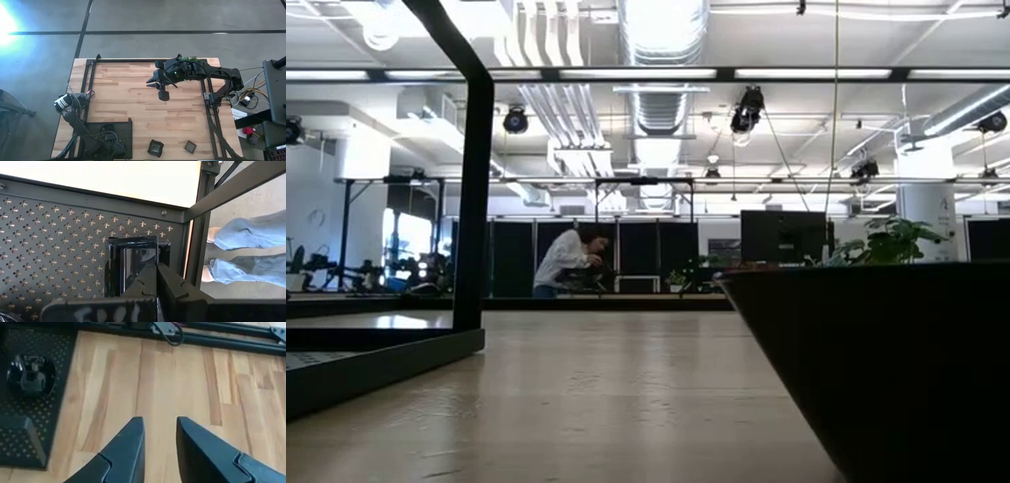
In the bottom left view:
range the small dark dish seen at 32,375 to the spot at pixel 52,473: 0.18 m
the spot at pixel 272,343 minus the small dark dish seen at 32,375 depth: 0.15 m
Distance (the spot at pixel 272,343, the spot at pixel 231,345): 0.10 m
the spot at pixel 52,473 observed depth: 0.46 m
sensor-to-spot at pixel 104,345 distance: 0.62 m
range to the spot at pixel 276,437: 0.55 m
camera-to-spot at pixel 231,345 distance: 0.65 m
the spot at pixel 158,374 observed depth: 0.60 m
